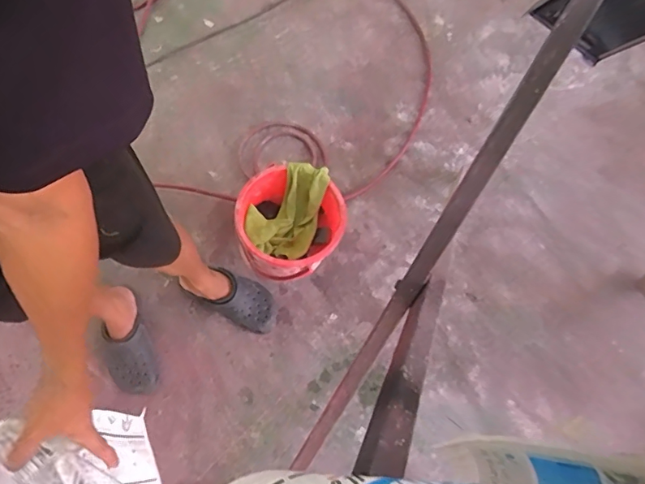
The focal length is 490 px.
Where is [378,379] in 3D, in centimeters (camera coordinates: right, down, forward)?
(12.8, 33.0, 121.7)

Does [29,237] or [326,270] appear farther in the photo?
[326,270]

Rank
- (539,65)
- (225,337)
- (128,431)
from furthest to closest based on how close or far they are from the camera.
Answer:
(225,337)
(128,431)
(539,65)

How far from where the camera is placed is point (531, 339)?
1.312m

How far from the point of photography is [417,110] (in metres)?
1.514

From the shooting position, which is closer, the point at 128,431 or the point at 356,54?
the point at 128,431

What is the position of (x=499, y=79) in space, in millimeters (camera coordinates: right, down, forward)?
(535, -504, 1594)

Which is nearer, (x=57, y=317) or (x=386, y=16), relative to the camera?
(x=57, y=317)

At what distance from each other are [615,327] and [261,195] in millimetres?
946

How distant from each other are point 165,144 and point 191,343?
0.586 meters

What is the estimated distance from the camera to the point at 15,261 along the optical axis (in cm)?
38.0

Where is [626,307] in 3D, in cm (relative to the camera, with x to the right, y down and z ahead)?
(76.4, 16.5, 136.4)

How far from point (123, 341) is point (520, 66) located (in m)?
1.468

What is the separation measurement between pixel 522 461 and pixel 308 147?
3.938 ft

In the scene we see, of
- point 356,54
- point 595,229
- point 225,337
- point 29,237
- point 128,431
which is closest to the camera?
point 29,237

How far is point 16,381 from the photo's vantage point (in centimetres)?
113.2

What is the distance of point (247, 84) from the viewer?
5.088ft

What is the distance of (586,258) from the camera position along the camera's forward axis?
139.6 cm

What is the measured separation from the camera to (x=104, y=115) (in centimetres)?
29.7

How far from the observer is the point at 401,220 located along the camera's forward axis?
1393mm

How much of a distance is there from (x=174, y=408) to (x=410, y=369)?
2.772ft

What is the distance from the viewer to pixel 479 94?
1577mm

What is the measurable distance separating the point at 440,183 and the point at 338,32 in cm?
61.1
